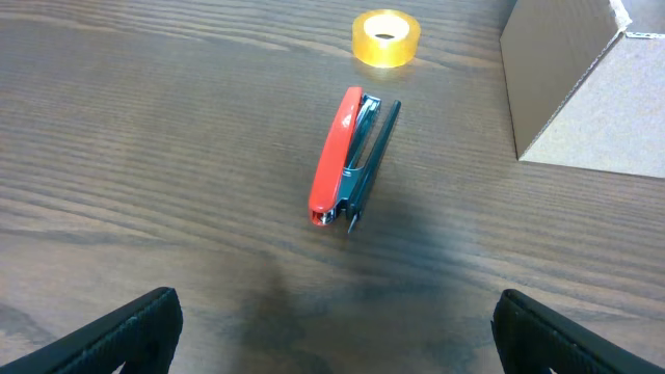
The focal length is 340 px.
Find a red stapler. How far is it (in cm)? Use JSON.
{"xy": [343, 183], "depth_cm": 19.7}
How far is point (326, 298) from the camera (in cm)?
18.1
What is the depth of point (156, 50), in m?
0.29
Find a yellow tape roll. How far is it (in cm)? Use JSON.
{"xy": [387, 29], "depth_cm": 28.4}
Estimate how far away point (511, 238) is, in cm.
19.9
